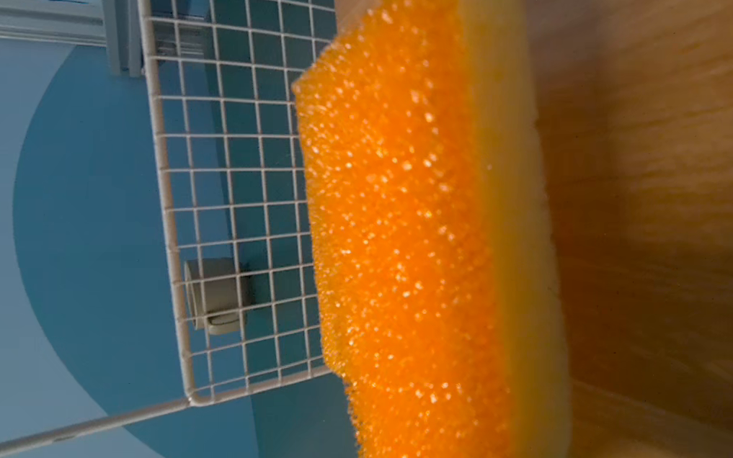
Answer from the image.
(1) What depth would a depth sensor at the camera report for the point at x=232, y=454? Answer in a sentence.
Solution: It's roughly 676 mm from the lens.
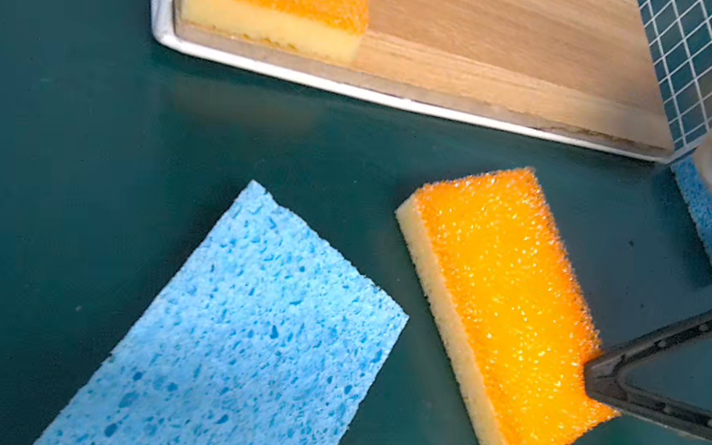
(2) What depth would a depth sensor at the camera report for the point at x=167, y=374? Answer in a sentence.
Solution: It's roughly 145 mm from the lens.
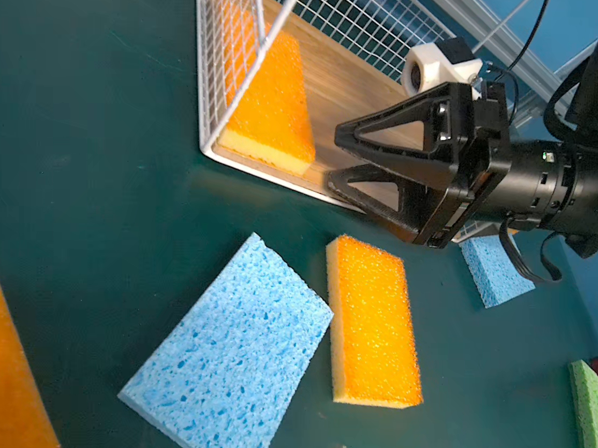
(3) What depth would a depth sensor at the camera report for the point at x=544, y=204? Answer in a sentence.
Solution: It's roughly 231 mm from the lens.
